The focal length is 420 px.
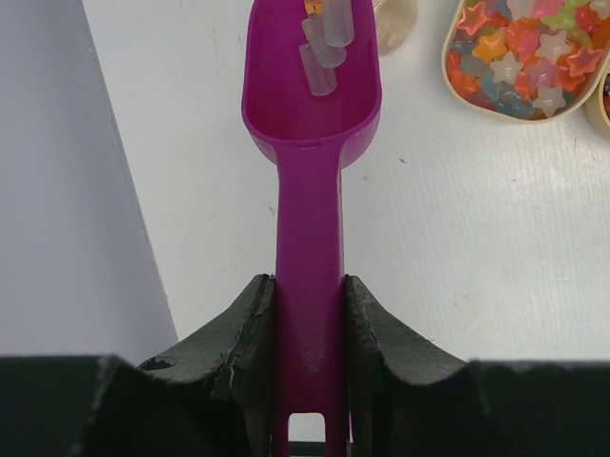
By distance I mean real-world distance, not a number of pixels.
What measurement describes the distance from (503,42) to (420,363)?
0.951ft

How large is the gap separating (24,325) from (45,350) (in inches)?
1.29

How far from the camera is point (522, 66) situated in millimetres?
282

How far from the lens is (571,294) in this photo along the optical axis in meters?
0.33

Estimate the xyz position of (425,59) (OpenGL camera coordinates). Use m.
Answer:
(0.098, 0.137, -0.333)

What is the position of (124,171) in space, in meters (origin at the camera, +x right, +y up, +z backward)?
(-0.209, 0.066, -0.484)

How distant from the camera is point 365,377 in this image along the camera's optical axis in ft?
0.26

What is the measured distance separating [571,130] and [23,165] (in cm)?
48.6

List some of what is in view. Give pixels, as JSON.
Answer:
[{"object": "magenta scoop", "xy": [313, 114]}]

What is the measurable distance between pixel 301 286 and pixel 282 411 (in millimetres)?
36

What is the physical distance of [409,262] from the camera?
37.1cm

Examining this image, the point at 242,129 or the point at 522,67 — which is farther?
the point at 242,129

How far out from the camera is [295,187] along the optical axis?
143 millimetres

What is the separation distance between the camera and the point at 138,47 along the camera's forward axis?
0.44m

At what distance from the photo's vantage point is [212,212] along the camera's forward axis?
17.38 inches

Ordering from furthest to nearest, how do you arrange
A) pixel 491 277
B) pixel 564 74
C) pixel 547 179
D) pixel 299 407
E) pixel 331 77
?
pixel 491 277
pixel 547 179
pixel 564 74
pixel 331 77
pixel 299 407

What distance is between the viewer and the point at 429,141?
0.34m

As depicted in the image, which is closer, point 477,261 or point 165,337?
point 477,261
